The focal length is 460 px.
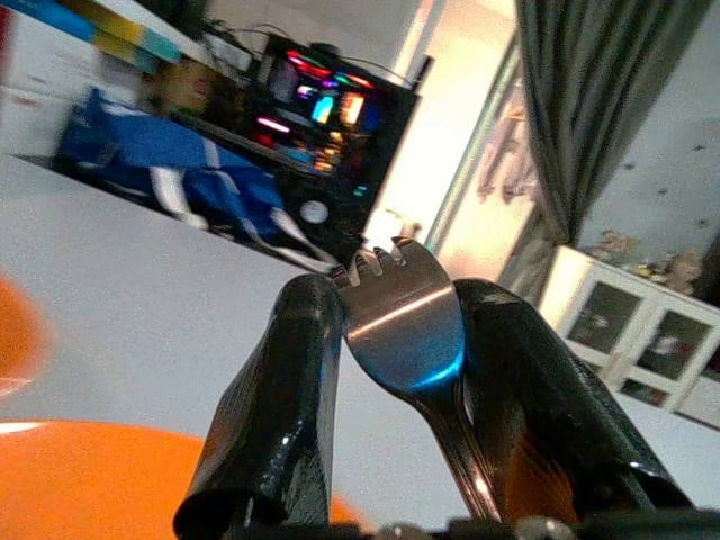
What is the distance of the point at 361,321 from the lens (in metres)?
0.100

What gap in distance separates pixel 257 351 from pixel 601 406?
54 mm

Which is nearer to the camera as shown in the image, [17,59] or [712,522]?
[712,522]

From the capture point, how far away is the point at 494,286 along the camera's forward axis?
0.095 m

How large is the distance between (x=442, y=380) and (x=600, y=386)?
0.103ft

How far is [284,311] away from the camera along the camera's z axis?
0.288 ft

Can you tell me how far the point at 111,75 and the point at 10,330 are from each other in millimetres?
817

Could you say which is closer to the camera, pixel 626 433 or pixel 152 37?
pixel 626 433

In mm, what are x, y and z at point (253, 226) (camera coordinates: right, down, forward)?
(-193, -75, 832)

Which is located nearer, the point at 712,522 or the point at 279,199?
the point at 712,522

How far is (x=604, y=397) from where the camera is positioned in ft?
0.213

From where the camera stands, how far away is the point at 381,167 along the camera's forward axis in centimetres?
113.7

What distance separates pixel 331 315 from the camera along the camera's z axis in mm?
90

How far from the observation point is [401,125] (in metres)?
1.119

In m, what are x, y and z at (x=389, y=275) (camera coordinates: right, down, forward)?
(0.007, 0.002, 0.107)

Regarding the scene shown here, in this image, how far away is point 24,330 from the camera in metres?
0.224

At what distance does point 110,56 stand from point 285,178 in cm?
39.3
